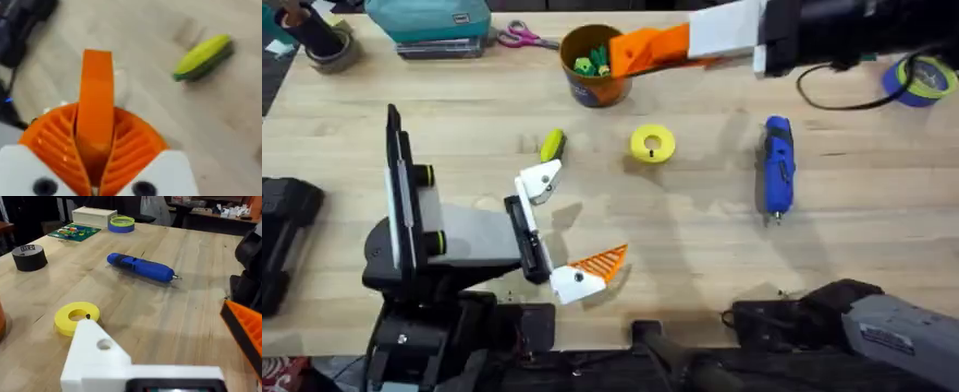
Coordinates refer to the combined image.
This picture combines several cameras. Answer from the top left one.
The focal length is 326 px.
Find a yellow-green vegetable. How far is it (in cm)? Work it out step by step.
Location: (203, 55)
Edges: (194, 47), (211, 70)
Apparent size = √((211 - 194)² + (70 - 47)²) = 29 px
Real size ≈ 4.1 cm
Depth = focal length × real size / apparent size = 326 × 4.1 / 29 = 46.1 cm
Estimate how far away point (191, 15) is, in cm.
53.1
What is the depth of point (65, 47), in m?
0.743
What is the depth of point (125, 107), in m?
0.571
